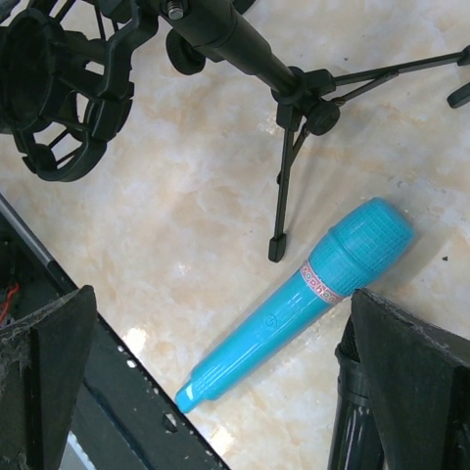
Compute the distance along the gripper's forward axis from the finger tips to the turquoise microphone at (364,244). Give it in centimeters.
8.5
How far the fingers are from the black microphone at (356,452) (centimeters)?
18.9
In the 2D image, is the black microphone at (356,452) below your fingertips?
yes
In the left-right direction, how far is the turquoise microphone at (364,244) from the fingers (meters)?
right: 0.085
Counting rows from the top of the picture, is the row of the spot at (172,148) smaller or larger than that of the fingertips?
smaller
